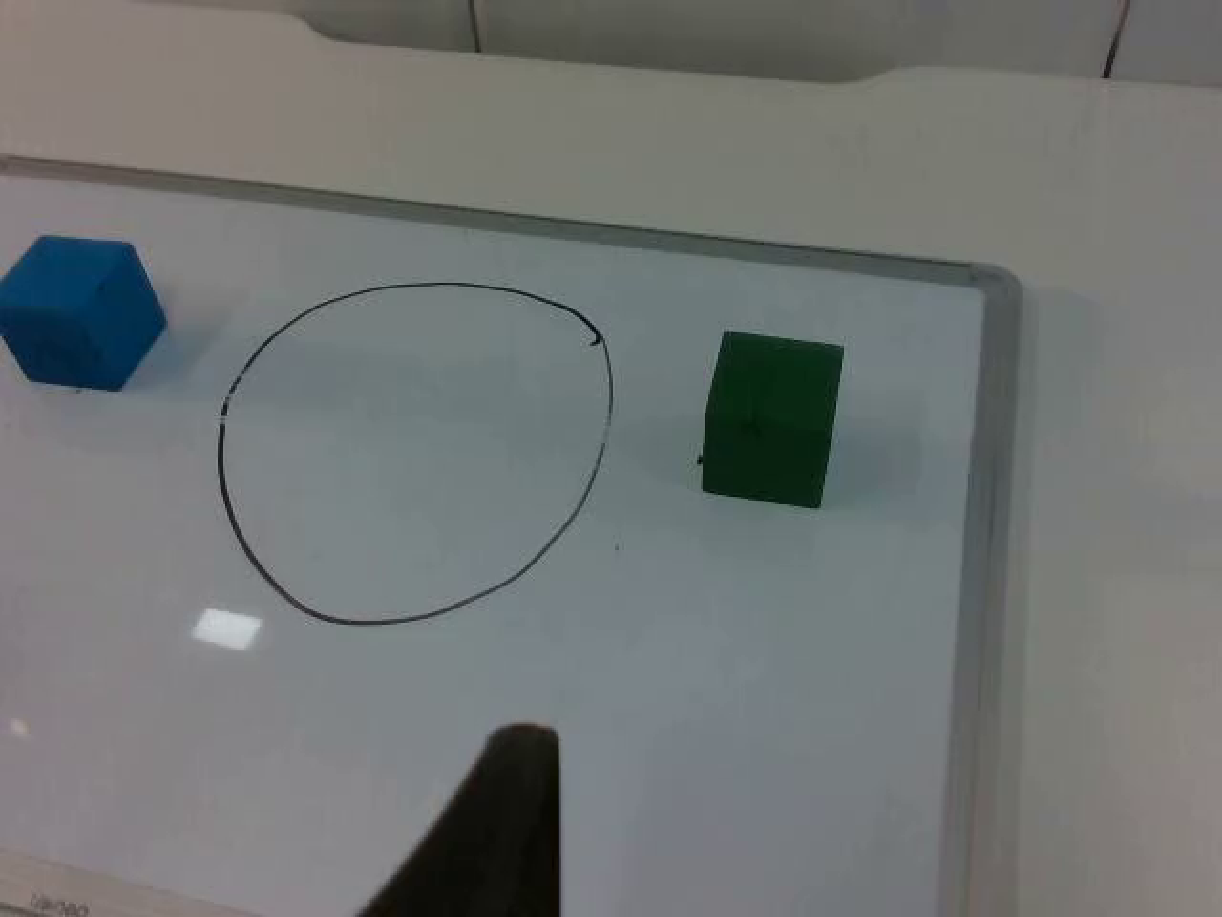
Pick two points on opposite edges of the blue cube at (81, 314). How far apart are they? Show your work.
True span ≈ 6.7 cm
Edges: (76, 386), (87, 239)
Apparent span = √((87 - 76)² + (386 - 239)²) = 147 px
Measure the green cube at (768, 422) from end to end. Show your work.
True span ≈ 6.6 cm
Edges: (758, 499), (781, 338)
Apparent span = √((781 - 758)² + (499 - 338)²) = 163 px
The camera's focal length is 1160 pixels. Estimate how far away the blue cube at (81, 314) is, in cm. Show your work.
Distance from the camera = focal length × true span / apparent span = 1160 × 6.7 / 147 = 52.9 cm
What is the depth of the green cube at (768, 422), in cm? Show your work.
Distance from the camera = focal length × true span / apparent span = 1160 × 6.6 / 163 = 47.0 cm
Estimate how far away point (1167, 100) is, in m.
0.658
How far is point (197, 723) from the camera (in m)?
0.429
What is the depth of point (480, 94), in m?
0.706
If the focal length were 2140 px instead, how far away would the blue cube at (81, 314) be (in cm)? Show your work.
Distance from the camera = focal length × true span / apparent span = 2140 × 6.7 / 147 = 97.5 cm
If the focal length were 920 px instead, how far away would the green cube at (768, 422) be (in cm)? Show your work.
Distance from the camera = focal length × true span / apparent span = 920 × 6.6 / 163 = 37.3 cm
